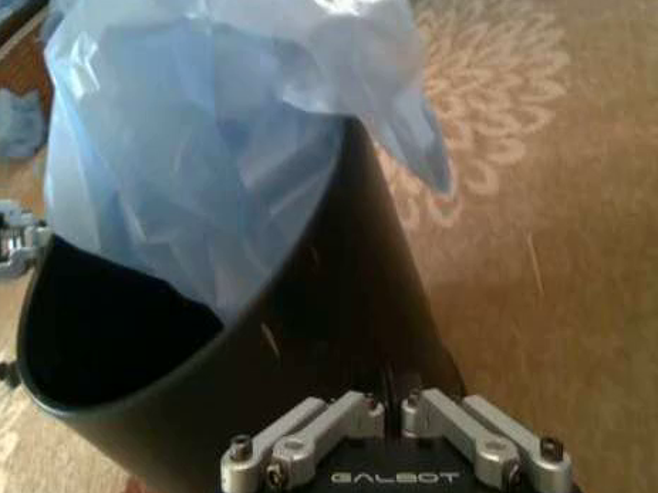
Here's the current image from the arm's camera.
### Looking at this photo, is the spot at pixel 29,90 or the spot at pixel 522,176 farther from where the picture was taken?
The spot at pixel 29,90.

### How much is the distance from the spot at pixel 559,165 to the spot at pixel 643,93? I need it in centimetres.
Roughly 11.6 cm.

### Can you estimate how far the spot at pixel 522,176 is from the spot at pixel 626,37? I need it in centimetres.
Roughly 20.7 cm.

### Looking at this photo, what's the depth of the spot at pixel 626,37? I need it in centimetres.
Roughly 55.2 cm.

